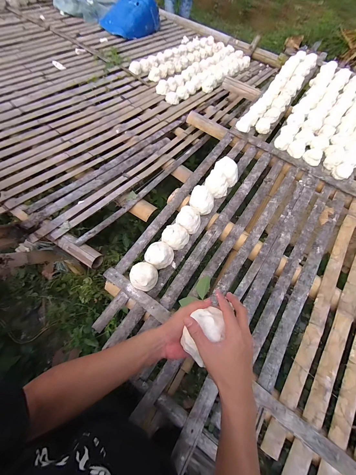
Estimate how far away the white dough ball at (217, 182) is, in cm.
85.1
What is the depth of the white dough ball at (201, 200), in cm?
82.3
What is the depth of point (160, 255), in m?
0.692
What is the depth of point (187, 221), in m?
0.757
